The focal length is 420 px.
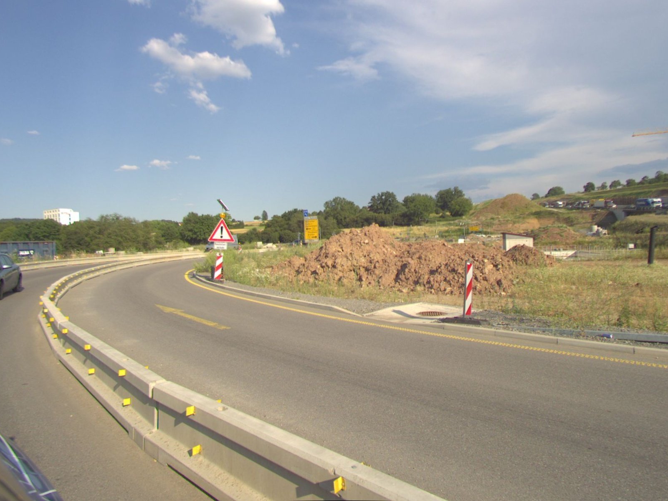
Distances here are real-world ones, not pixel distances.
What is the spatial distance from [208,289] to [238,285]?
157 centimetres

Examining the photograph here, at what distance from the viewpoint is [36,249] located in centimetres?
3484

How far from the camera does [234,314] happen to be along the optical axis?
1008cm

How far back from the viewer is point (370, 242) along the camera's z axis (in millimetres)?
26683

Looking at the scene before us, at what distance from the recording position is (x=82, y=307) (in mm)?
11852

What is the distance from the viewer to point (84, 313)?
10.7 meters

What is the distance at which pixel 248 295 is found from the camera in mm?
13898

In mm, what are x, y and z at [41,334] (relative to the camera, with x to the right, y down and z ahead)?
(-5437, 1524, 7908)

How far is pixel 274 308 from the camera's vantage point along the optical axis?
431 inches

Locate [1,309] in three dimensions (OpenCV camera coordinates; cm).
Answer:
(-905, 155, 1158)

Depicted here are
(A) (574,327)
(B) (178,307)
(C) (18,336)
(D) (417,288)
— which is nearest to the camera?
(A) (574,327)

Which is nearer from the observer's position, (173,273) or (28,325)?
(28,325)

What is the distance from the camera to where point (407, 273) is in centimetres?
1760

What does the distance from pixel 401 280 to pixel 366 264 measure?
7.60 feet

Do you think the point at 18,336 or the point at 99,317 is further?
the point at 99,317

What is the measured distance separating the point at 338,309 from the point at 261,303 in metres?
2.92

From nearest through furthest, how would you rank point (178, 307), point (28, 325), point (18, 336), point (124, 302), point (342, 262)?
point (18, 336) < point (28, 325) < point (178, 307) < point (124, 302) < point (342, 262)

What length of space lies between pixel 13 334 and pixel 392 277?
43.6 ft

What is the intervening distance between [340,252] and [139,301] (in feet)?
35.3

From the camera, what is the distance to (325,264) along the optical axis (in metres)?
19.9

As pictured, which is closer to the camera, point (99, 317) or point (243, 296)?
point (99, 317)

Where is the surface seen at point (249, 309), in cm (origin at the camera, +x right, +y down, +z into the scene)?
(-216, 148, 1080)

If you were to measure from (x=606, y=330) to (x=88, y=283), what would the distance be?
20515mm
